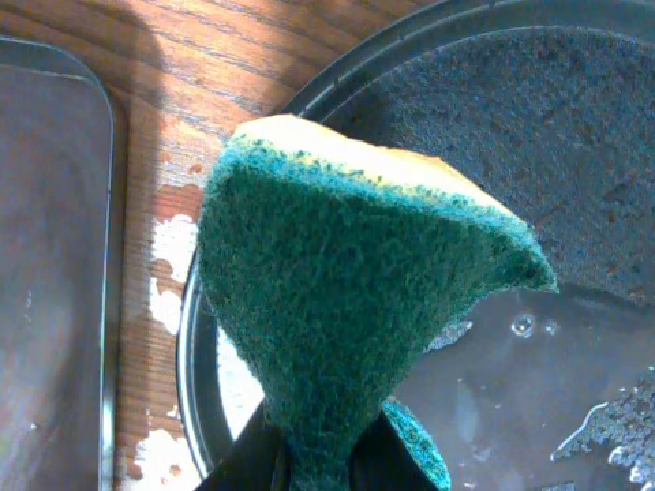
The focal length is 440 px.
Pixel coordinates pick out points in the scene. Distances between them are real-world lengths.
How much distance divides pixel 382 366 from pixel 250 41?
0.170 meters

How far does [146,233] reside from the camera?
20.8 cm

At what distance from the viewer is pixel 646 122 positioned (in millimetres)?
223

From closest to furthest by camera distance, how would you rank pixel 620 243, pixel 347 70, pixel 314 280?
pixel 314 280, pixel 347 70, pixel 620 243

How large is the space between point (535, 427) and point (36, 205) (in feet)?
0.957

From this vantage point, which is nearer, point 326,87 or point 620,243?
point 326,87

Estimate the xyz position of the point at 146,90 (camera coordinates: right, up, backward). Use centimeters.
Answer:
(-8.0, 6.8, -19.3)

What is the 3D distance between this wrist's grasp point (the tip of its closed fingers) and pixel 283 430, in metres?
0.021

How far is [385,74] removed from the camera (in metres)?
0.200

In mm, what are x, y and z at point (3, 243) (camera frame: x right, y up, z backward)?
(-149, 1, -198)

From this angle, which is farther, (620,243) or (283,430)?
(620,243)

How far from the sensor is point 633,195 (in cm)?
23.3

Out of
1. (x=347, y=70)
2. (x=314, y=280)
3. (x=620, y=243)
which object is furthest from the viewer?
(x=620, y=243)

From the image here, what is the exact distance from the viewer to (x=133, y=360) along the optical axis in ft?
0.729

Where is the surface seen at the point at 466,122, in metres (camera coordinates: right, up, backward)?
(0.066, 0.059, -0.212)

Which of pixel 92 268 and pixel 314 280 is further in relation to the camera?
pixel 92 268

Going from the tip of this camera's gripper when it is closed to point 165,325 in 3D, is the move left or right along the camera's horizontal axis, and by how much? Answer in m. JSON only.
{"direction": "left", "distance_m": 0.078}

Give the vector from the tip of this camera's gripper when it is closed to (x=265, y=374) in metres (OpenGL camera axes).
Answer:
(-0.008, 0.012, 0.020)

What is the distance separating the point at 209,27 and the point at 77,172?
87mm

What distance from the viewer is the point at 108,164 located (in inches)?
7.73

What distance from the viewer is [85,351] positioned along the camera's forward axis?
0.216m

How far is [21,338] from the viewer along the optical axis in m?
0.210

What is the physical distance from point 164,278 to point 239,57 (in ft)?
0.358

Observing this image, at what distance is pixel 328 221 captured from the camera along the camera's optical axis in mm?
68

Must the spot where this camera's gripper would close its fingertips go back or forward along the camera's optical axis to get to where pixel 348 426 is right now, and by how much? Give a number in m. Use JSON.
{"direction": "back", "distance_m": 0.024}

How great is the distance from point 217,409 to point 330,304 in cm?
18.3

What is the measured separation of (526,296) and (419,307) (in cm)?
19.1
